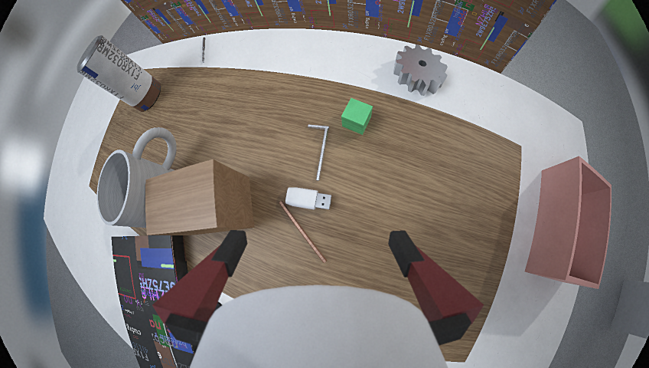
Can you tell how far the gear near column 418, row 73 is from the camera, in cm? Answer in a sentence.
It's 18.1 cm away.
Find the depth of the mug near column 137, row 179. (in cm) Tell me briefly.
14.3 cm from the camera.
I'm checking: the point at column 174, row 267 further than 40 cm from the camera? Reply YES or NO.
NO
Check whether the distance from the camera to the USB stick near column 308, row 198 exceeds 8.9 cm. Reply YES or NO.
YES
